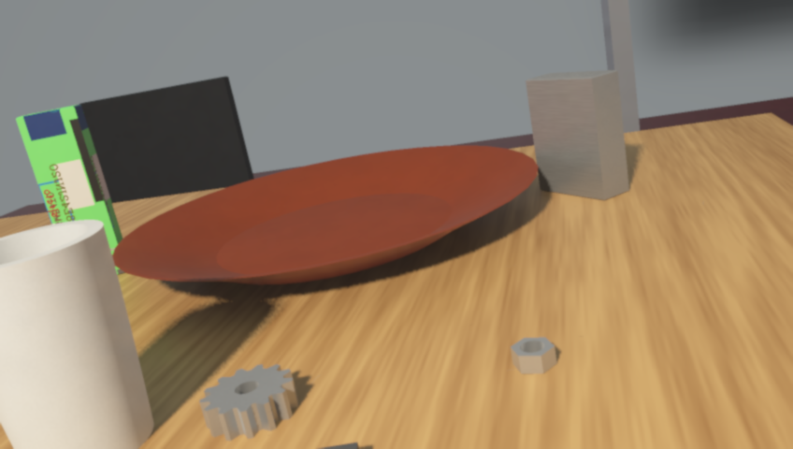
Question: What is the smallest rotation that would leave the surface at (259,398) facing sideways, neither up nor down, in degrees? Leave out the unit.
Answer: 90

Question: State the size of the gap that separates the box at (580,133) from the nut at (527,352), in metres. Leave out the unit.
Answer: 0.176

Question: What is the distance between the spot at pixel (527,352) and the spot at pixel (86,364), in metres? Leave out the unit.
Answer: 0.142

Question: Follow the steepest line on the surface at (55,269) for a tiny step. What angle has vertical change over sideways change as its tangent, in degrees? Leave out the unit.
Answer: 88

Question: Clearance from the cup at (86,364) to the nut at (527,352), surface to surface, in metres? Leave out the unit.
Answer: 0.126

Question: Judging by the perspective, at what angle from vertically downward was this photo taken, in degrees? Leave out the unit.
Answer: 74

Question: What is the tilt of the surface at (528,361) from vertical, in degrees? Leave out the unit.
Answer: 0

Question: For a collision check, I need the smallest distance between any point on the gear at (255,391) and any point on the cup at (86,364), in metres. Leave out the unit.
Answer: 0.019

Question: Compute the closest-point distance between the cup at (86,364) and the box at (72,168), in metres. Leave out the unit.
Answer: 0.185

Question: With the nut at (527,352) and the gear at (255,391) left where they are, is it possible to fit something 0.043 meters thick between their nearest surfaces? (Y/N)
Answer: Y.

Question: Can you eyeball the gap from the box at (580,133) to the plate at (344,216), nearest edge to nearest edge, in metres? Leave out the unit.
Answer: 0.005

